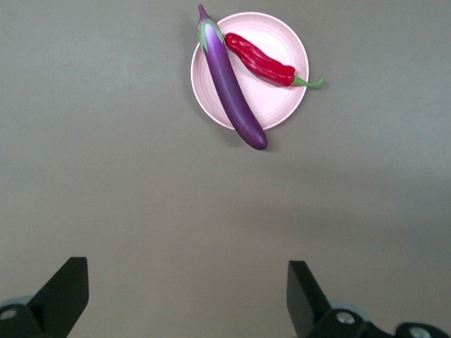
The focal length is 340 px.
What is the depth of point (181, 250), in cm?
63.7
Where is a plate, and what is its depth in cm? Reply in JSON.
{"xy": [273, 103], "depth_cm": 59.6}
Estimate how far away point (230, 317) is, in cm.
64.8
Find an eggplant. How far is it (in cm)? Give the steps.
Location: (240, 115)
Edges: (199, 16), (255, 148)
Size in pixels = sqrt((255 - 199)^2 + (148 - 16)^2) = 143 px
Physical size: about 22.9 cm
Distance = focal length * physical size / size in pixels = 340 * 22.9 / 143 = 54.4 cm
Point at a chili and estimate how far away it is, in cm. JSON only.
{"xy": [279, 73], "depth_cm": 55.8}
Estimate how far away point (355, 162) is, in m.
0.61
